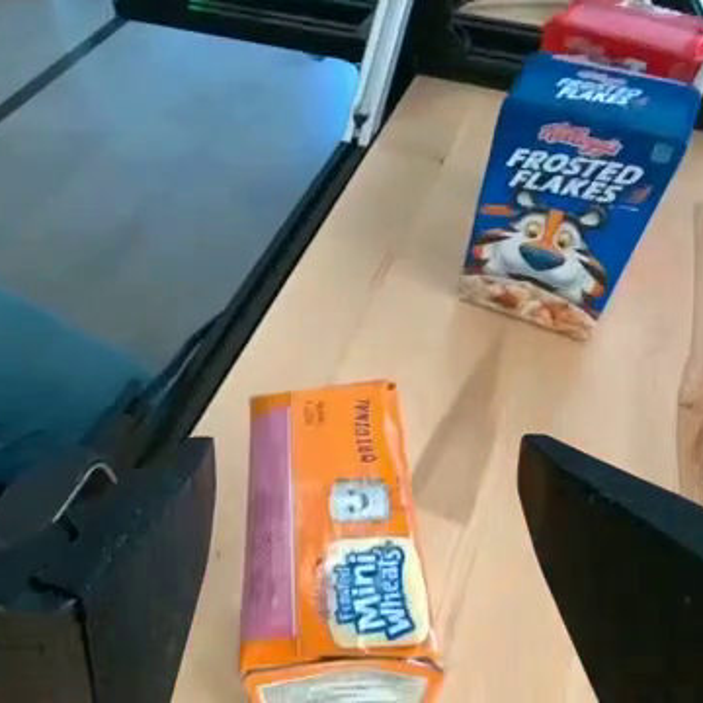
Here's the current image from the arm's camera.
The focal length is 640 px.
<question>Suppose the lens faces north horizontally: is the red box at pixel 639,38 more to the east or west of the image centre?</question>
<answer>East.</answer>
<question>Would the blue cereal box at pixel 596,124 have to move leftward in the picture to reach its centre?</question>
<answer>Yes.</answer>
